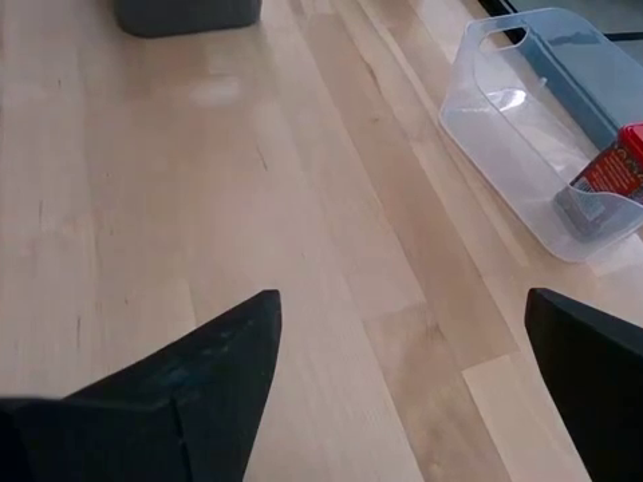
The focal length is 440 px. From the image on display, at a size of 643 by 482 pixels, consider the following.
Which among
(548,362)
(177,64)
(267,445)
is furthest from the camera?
(177,64)

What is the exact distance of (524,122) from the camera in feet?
1.304

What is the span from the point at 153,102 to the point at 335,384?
0.248 m

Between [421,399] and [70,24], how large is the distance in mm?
396

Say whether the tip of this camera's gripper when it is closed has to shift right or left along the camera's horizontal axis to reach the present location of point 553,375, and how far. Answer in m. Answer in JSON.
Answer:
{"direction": "right", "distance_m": 0.030}

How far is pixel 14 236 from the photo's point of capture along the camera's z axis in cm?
26.9

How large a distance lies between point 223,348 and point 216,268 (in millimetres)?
203

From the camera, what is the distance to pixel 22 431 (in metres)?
0.040

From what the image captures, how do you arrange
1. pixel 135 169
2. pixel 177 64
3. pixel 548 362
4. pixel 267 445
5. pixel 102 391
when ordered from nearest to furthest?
pixel 102 391
pixel 548 362
pixel 267 445
pixel 135 169
pixel 177 64

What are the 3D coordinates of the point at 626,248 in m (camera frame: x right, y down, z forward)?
(0.247, 0.006, 0.334)

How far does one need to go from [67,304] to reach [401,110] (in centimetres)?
28.7

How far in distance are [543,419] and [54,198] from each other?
327 millimetres

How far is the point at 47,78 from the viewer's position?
13.37 inches

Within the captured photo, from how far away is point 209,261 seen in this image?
277 millimetres

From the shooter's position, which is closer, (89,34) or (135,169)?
(135,169)

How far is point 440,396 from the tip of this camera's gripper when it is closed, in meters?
0.167

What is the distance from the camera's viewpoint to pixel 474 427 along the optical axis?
0.243 meters

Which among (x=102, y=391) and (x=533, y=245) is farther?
(x=533, y=245)

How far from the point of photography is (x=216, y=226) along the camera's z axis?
0.291 meters

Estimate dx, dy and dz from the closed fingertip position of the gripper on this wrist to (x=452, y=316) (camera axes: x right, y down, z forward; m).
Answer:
(0.064, 0.030, 0.171)

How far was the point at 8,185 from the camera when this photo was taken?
287 millimetres

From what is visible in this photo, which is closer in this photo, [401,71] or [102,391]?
[102,391]

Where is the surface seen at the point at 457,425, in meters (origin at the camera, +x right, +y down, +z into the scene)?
(0.077, 0.105, 0.242)

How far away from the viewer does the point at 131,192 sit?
0.297 metres

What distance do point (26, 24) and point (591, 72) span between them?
485mm

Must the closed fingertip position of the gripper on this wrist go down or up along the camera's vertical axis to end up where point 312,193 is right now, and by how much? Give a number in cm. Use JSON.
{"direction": "up", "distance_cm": 5.3}

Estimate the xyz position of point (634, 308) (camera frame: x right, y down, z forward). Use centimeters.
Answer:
(23.1, 5.0, 30.3)
